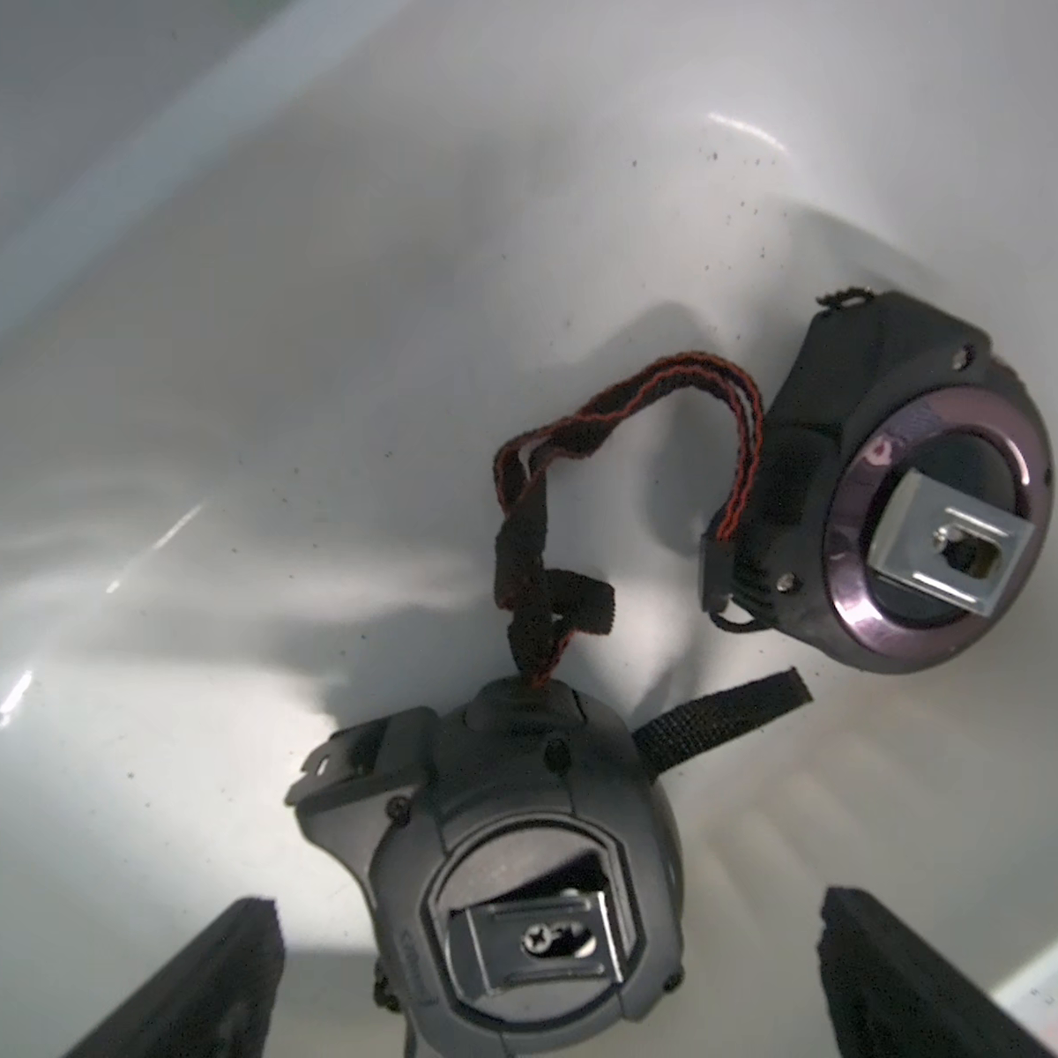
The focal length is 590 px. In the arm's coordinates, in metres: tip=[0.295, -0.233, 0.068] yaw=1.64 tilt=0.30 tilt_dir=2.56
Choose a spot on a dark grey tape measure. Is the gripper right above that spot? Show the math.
Dark grey tape measure: pixel (526, 868)
Spot straight below the gripper: (534, 845)
Gap right in the image: about -0.001 m
Gap up in the image: about -0.004 m
Image right, in the arm's axes = (cos(yaw), sin(yaw)) = (cos(1.64), sin(1.64)) = (-0.069, 0.998)
Image up, in the arm's axes = (-sin(yaw), cos(yaw)) = (-0.998, -0.069)
Move = gap right * image right + gap up * image up = -0.001 * (-0.069, 0.998) + (-0.004) * (-0.998, -0.069) = (0.004, -0.001) m
Goal = tip + move = (0.295, -0.233) + (0.004, -0.001) = (0.299, -0.234) m
Distance to move = sqrt(0.004^2 + (-0.001)^2) = 0.004 m
Lined up (within 0.02 m)? 0.004 < 0.02, so yes
